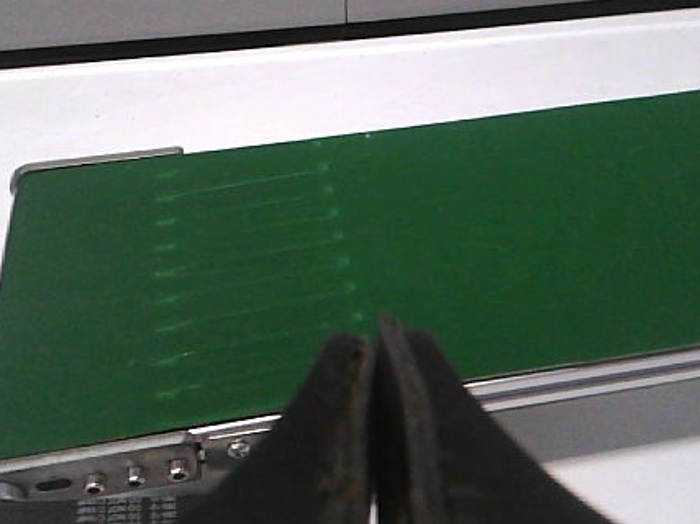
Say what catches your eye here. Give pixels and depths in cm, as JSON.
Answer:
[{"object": "green belt", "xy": [502, 238], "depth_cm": 35.0}]

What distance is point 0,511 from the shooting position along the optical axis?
0.899 feet

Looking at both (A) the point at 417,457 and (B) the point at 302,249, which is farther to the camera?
(B) the point at 302,249

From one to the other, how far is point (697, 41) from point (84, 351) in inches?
18.29

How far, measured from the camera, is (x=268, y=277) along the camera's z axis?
33.8 cm

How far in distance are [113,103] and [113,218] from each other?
19.1 cm

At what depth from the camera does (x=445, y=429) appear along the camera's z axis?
88mm

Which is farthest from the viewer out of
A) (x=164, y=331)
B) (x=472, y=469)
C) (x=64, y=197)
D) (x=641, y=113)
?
(x=641, y=113)

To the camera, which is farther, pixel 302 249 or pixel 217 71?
pixel 217 71

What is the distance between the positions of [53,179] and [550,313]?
0.23 m

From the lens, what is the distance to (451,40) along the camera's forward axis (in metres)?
0.57

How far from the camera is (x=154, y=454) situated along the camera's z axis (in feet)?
0.95

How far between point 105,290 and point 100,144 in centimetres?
19.2

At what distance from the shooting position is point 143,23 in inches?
21.68

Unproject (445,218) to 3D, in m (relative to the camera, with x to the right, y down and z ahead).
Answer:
(0.043, -0.019, 0.358)

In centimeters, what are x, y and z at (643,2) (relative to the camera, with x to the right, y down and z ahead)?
(22.0, -19.5, 58.7)

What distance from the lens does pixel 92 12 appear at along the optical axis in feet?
1.76

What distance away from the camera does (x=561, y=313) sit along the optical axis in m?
0.32
